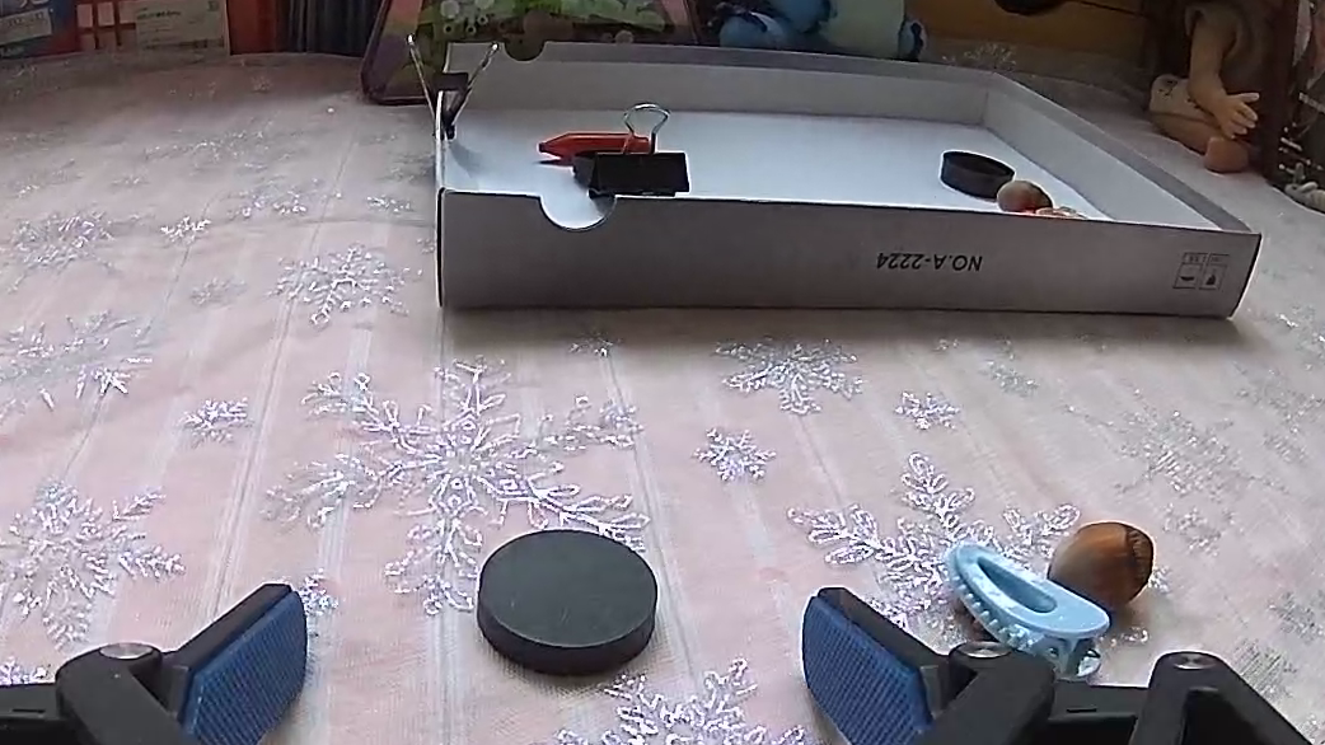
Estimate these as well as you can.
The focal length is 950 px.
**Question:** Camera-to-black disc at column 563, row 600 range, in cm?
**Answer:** 17.1cm

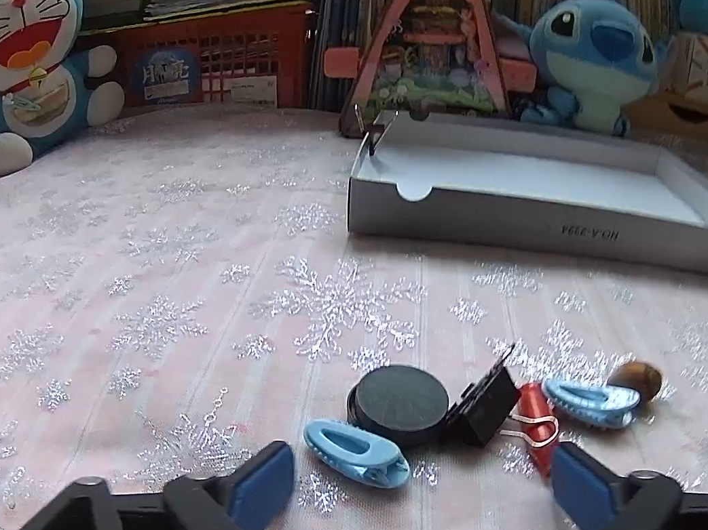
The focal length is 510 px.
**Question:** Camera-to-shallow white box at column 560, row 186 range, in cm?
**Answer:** 42.4cm

